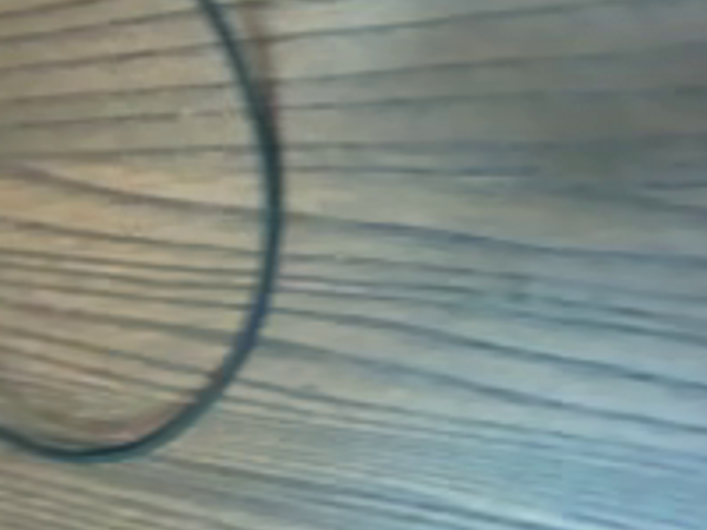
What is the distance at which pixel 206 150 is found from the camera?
0.256 m

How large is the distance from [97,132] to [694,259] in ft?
0.423

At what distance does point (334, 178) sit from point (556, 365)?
0.058m

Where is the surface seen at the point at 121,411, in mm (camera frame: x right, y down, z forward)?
(-58, 37, 285)

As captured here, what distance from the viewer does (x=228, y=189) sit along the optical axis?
10.13 inches

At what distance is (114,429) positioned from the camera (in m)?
0.287

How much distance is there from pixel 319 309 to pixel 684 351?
2.85 inches

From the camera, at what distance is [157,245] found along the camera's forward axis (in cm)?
26.7

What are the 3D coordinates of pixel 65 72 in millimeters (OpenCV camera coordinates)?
(-68, -45, 261)

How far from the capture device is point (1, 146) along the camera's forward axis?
0.273 m

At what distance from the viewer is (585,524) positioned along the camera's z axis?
0.255 meters

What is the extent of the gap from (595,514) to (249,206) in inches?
3.75

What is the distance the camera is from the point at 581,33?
226mm

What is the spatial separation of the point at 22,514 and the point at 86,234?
86mm

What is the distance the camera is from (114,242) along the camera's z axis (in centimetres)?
27.1

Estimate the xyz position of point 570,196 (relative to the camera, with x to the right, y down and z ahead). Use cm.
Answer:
(4.0, -1.4, 23.5)

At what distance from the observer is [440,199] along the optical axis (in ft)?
0.798

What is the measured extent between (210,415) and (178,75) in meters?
0.082
